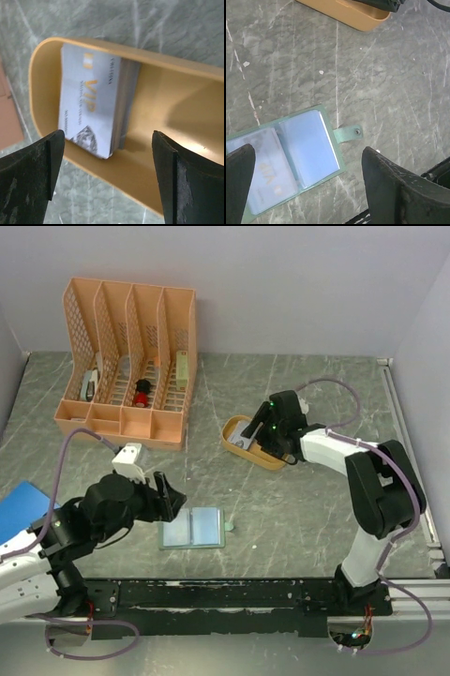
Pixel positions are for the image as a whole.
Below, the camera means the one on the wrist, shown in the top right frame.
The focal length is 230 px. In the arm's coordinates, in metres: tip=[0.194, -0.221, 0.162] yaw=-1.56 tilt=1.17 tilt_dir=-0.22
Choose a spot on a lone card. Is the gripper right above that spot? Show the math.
Lone card: pixel (263, 174)
Spot straight below the gripper: (255, 160)
Offset right in the image ≈ 0.009 m
Offset up in the image ≈ -0.017 m
Image right, in the arm's axes = (cos(yaw), sin(yaw)) = (cos(-1.56), sin(-1.56)) = (0.011, -1.000)
Image up, in the arm's axes = (-sin(yaw), cos(yaw)) = (1.000, 0.011)
Move = offset right × image right + offset up × image up = 0.009 × (0.011, -1.000) + (-0.017) × (1.000, 0.011) = (-0.017, -0.009) m
New position = tip + move = (0.194, -0.221) + (-0.017, -0.009) = (0.177, -0.230) m
Distance to move = √((-0.017)² + (-0.009)²) = 0.019 m
Lined up (within 0.02 m)? 0.019 < 0.02, so yes
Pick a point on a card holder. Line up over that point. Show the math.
Card holder: pixel (284, 158)
Spot straight below the gripper: (255, 160)
Offset right in the image ≈ 0.035 m
Offset up in the image ≈ 0.003 m
Image right, in the arm's axes = (cos(yaw), sin(yaw)) = (cos(-1.56), sin(-1.56)) = (0.011, -1.000)
Image up, in the arm's axes = (-sin(yaw), cos(yaw)) = (1.000, 0.011)
Move = offset right × image right + offset up × image up = 0.035 × (0.011, -1.000) + 0.003 × (1.000, 0.011) = (0.003, -0.035) m
New position = tip + move = (0.194, -0.221) + (0.003, -0.035) = (0.197, -0.256) m
Distance to move = √(0.003² + (-0.035)²) = 0.035 m
Lined up already (within 0.02 m)? 0.035 ≥ 0.02, so no
